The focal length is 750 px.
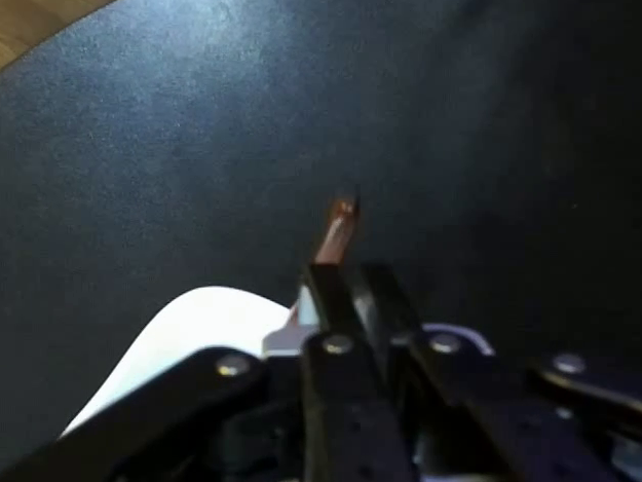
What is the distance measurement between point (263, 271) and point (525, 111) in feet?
0.55

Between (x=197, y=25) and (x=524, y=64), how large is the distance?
7.01 inches

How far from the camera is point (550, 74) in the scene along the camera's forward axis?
1.415 feet

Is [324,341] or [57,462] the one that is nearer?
[57,462]

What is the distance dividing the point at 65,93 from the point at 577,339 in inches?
12.23

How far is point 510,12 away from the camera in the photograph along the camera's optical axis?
0.43 metres

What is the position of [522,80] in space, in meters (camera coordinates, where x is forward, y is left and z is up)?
(0.429, -0.107, 0.087)

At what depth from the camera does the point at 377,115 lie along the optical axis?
1.375ft

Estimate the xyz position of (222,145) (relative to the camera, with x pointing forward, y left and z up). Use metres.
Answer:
(0.409, 0.054, 0.052)

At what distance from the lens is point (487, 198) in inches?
16.85

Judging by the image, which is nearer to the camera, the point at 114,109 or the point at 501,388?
the point at 501,388

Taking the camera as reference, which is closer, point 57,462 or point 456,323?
point 57,462

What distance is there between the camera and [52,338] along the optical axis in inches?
15.78

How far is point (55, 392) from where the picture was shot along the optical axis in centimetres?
40.2

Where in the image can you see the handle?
[338,234]

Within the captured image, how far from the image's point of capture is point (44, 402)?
40.1cm

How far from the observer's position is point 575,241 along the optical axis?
0.43 metres

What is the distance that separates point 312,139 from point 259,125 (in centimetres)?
3.0
